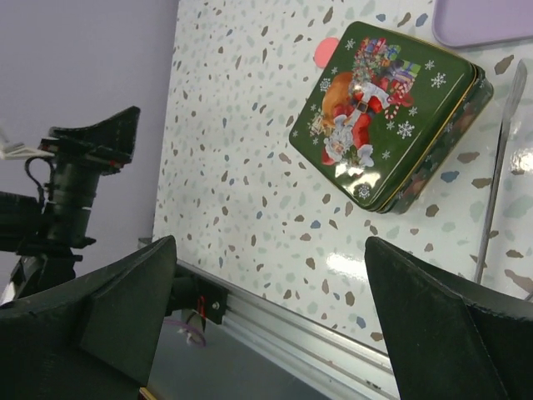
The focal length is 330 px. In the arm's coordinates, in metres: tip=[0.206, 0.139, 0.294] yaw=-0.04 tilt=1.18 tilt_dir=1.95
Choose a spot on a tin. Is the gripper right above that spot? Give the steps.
Tin: at (387, 112)
Going straight down, the gripper lands at: (458, 246)
Error right in the picture ~ -0.038 m
Error up in the picture ~ 0.139 m
Picture right, in the arm's axes = (cos(yaw), sin(yaw)) = (cos(-0.04), sin(-0.04)) = (0.999, -0.040)
Picture up, in the arm's axes = (-sin(yaw), cos(yaw)) = (0.040, 0.999)
Move = error right * picture right + error up * picture up = -0.038 * (0.999, -0.040) + 0.139 * (0.040, 0.999) = (-0.032, 0.140) m
Target = tip + move = (0.206, 0.139) + (-0.032, 0.140) = (0.174, 0.279) m
Distance to move = sqrt((-0.032)**2 + 0.140**2) = 0.144 m
Lined up (within 0.02 m)? 0.144 >= 0.02, so no
